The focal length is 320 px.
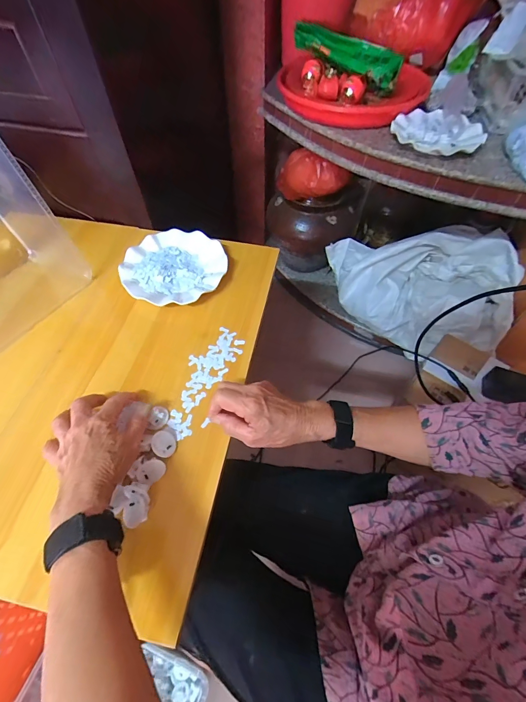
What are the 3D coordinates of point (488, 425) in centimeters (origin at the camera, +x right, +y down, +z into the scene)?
(25.3, 8.3, 35.7)

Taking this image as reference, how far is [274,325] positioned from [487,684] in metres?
1.013

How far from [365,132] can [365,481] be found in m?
0.738

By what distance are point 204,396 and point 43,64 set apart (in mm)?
542

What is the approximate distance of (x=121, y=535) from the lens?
295 millimetres

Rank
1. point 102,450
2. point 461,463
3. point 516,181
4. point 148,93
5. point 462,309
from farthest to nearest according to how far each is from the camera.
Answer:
1. point 148,93
2. point 462,309
3. point 516,181
4. point 461,463
5. point 102,450

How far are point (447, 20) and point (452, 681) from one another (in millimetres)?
1128

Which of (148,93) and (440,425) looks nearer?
(440,425)

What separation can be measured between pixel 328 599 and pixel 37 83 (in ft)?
2.814

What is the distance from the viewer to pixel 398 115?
689 mm

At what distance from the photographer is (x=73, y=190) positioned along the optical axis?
2.138 feet

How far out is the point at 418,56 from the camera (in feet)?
2.615

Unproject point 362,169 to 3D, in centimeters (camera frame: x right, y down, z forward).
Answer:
(22.8, -41.5, 72.9)

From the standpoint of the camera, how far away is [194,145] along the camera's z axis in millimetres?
1062

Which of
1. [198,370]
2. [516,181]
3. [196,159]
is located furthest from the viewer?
[196,159]

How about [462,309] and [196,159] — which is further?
[196,159]

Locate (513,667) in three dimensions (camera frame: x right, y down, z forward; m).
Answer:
(0.153, 0.192, 0.194)

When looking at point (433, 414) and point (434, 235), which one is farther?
point (434, 235)

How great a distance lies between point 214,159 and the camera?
109.6 centimetres

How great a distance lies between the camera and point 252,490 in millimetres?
502

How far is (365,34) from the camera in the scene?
91.0 centimetres

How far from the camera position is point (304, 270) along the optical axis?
3.894ft

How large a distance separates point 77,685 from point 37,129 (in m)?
0.742
